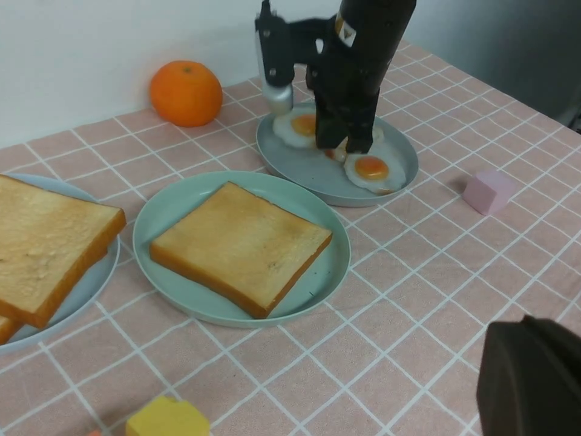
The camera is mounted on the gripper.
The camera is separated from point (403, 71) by 87.4 cm.
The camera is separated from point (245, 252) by 46.0 cm.
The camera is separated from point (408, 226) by 57.5 cm.
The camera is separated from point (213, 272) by 44.1 cm.
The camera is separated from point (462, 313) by 49.9 cm.
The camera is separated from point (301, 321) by 46.1 cm.
